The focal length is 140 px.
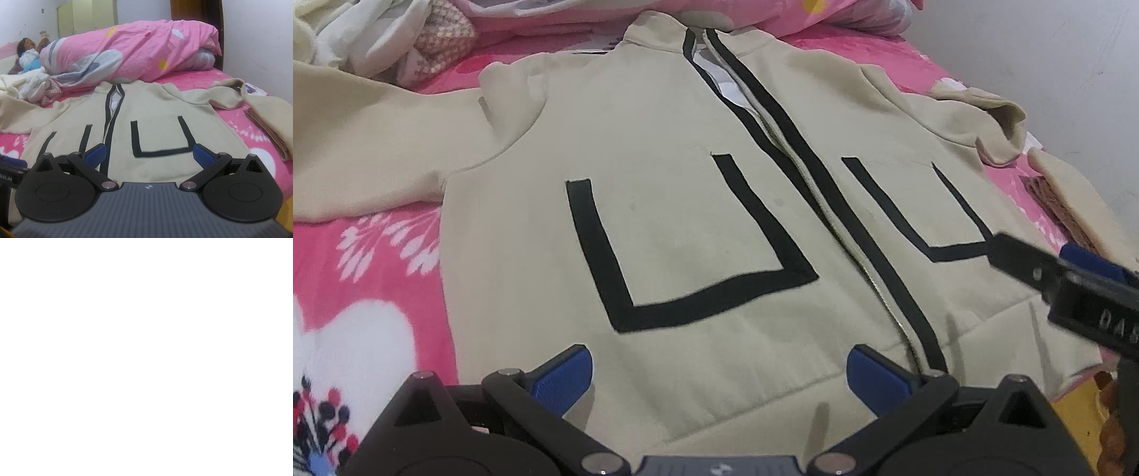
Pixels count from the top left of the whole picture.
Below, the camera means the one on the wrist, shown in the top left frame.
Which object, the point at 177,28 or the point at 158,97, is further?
the point at 177,28

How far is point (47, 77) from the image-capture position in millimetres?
474

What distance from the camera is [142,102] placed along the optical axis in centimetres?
40.5

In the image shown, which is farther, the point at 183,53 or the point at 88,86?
the point at 183,53

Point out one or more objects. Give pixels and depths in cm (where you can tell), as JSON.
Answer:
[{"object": "folded beige garment", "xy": [271, 124]}, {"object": "beige zip jacket", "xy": [165, 117], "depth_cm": 32.4}, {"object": "pink duvet", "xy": [139, 53], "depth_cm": 53.6}]

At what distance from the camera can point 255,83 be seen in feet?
3.738

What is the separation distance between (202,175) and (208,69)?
83.7 cm

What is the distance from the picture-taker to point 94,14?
1.612 m

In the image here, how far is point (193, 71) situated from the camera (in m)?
0.728

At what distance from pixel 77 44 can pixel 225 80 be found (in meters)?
0.619

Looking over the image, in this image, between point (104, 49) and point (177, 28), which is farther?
point (177, 28)

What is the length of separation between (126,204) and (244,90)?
0.440 m

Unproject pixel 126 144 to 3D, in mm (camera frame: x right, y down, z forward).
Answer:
(-43, 56, 248)

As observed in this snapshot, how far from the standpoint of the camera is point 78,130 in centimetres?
30.2

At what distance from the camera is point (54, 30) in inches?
61.03

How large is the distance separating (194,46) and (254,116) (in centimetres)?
53.4

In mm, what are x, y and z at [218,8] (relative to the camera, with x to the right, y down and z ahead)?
(1062, -1613, 1423)

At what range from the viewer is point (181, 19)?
1.842m
